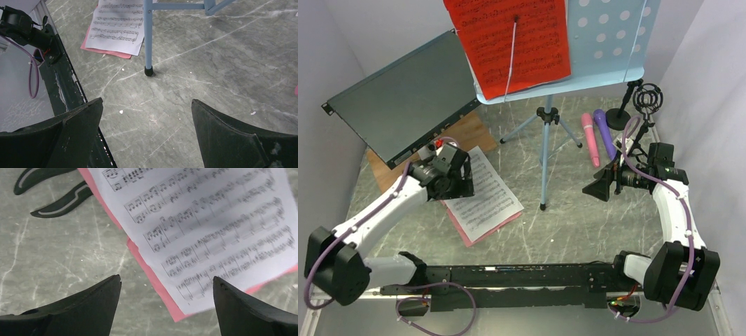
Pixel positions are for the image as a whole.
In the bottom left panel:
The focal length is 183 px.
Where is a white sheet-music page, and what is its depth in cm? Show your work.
Position in the image: (206, 219)
Endpoints: (129, 236), (287, 176)
Size in the image = sqrt((287 - 129)^2 + (236 - 176)^2) = 169 px
True size ≈ 21.6 cm
Distance = focal length * true size / size in the image = 183 * 21.6 / 169 = 23.4 cm
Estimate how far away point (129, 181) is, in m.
0.219
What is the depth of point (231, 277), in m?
0.271
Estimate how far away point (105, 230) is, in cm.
24.1
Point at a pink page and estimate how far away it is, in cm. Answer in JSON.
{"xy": [171, 304], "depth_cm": 28.5}
